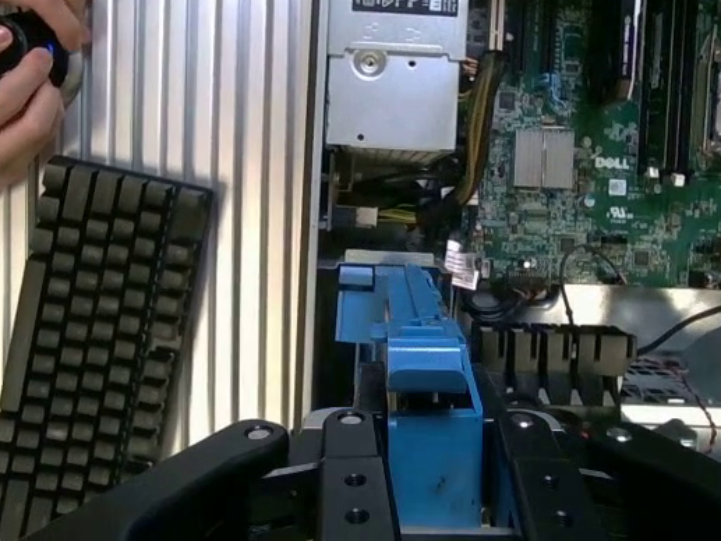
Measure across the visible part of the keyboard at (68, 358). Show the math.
True span ~ 12.1 cm
Endpoints: (9, 346), (173, 380)
Span in pixels = sqrt((173 - 9)**2 + (380 - 346)**2) = 167 px
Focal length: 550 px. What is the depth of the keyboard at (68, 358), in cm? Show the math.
Depth = focal length * true span / span in pixels = 550 * 12.1 / 167 = 39.9 cm
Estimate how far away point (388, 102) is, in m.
0.27
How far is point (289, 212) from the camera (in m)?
0.44
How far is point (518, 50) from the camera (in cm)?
40.7
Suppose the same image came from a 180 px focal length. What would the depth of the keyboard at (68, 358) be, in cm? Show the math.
Depth = focal length * true span / span in pixels = 180 * 12.1 / 167 = 13.0 cm
